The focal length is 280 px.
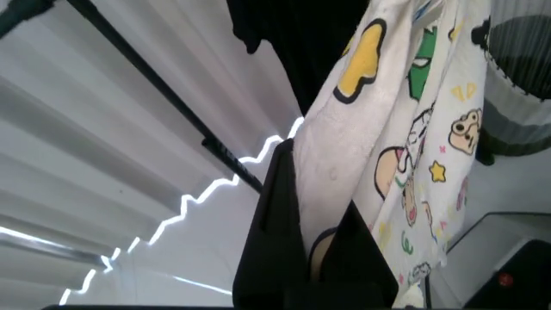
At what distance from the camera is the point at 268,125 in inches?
52.71

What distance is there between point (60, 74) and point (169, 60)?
1.065 feet

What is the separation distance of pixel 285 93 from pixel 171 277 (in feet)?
3.309

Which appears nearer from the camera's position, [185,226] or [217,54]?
[217,54]

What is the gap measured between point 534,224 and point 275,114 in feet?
3.177

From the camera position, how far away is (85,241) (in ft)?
4.256

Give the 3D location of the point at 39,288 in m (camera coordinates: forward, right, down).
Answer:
(1.367, -1.162, 0.657)

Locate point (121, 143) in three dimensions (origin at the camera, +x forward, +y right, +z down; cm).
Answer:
(106.9, -58.5, -5.0)

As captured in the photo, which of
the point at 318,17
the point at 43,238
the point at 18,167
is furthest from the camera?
the point at 43,238

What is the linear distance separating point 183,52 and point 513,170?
49.12 inches

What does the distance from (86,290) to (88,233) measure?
1.348ft

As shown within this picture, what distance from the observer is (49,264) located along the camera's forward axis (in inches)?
51.54

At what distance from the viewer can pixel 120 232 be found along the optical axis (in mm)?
1332

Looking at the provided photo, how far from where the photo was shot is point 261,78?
1.184 metres

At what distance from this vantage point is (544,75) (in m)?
1.015

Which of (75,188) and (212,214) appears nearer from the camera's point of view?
(75,188)

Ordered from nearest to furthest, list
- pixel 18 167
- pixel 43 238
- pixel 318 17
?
1. pixel 318 17
2. pixel 18 167
3. pixel 43 238

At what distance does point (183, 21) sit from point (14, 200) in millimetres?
899

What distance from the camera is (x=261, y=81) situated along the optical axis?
3.900 feet

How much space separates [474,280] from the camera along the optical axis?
2.255 ft

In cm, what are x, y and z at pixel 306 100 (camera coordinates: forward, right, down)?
(80.5, 9.2, -16.1)

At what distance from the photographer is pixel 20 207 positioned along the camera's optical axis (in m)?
1.042
